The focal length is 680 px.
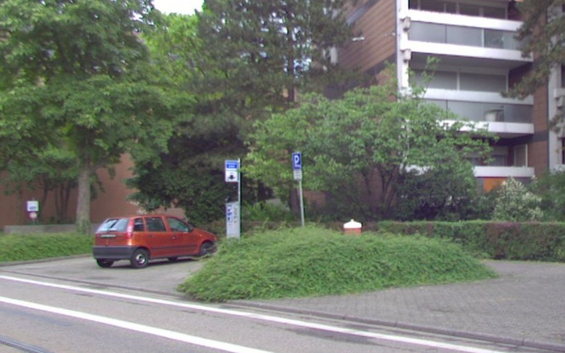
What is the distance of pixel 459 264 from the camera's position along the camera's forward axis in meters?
13.2

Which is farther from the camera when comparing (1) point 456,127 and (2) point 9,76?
(2) point 9,76

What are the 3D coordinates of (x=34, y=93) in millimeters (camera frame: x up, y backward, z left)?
(2611, -23999, 7875)

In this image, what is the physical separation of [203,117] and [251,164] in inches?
214

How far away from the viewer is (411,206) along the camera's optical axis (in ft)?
70.4

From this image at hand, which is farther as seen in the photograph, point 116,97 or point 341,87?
point 341,87

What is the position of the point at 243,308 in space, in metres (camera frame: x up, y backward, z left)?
(-2.14, -11.51, 0.61)

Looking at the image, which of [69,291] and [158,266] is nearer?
[69,291]

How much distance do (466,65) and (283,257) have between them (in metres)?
16.2

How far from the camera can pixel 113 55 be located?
26.0 metres

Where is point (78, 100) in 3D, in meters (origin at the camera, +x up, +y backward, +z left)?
(2.39, -23.74, 6.47)

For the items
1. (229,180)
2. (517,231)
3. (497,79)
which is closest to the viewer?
(517,231)

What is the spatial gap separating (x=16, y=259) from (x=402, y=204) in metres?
12.2

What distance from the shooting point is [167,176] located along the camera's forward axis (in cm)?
2834

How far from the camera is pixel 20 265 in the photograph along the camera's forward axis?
22496mm

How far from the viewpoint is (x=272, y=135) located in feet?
72.3

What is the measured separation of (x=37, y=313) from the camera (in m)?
11.3

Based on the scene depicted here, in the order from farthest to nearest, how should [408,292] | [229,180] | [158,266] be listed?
1. [229,180]
2. [158,266]
3. [408,292]

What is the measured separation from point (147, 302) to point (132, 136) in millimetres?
14974

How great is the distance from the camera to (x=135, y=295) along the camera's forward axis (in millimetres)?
14156

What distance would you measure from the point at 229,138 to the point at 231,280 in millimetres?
18805

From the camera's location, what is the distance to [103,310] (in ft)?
37.8

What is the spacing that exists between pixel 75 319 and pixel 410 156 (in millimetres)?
11199
